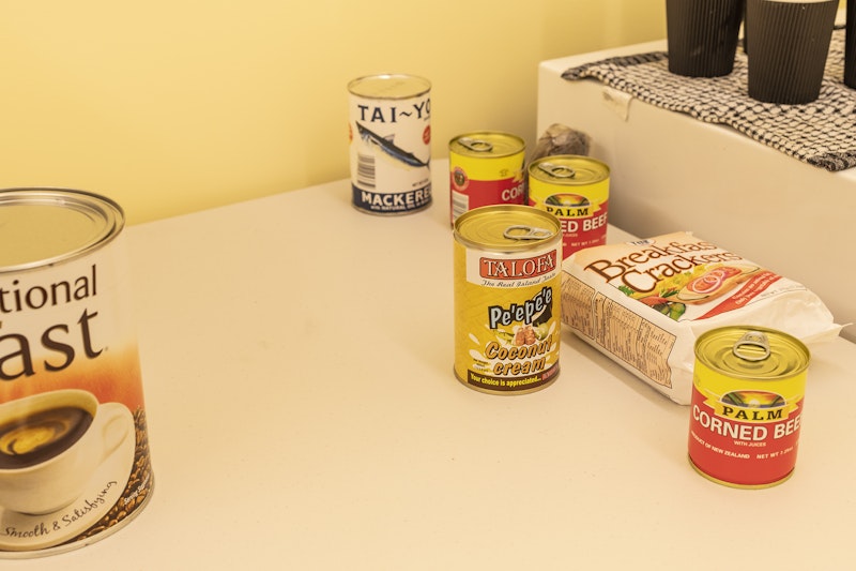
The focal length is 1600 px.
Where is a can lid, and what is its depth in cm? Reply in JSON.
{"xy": [752, 352], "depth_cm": 103.8}
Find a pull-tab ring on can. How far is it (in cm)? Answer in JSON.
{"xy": [526, 233], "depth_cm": 112.3}
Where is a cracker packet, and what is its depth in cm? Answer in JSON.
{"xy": [677, 304], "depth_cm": 113.7}
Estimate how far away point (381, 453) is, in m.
1.074
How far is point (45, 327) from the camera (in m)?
0.922
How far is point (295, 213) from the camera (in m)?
1.461
